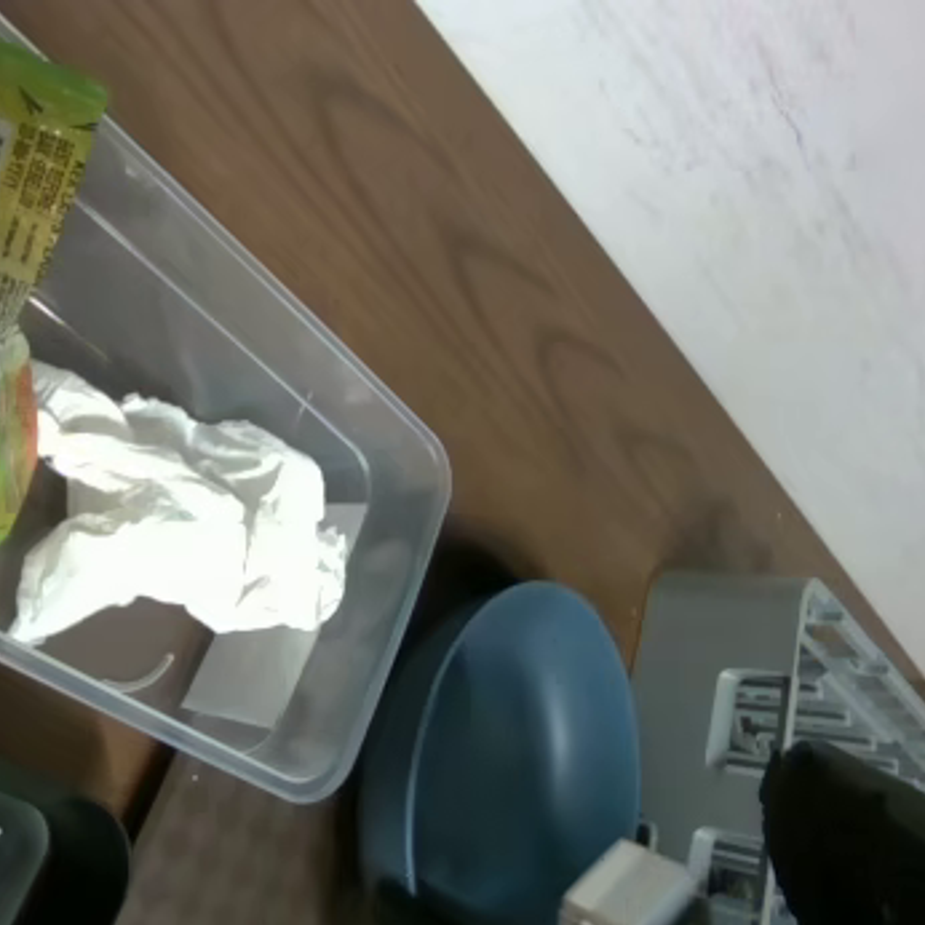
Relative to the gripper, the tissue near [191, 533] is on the left.
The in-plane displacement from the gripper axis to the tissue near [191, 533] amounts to 5.1 cm to the left and 6.8 cm down.
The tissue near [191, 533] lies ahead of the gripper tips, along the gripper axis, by 17.8 cm.
